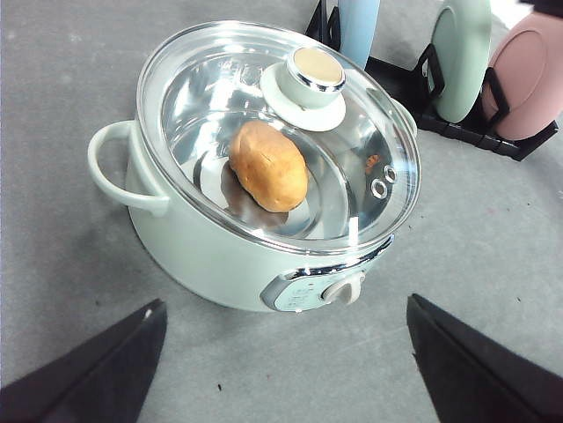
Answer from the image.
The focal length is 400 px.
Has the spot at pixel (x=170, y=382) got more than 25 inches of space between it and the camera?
No.
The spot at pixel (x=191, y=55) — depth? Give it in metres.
0.345 metres.
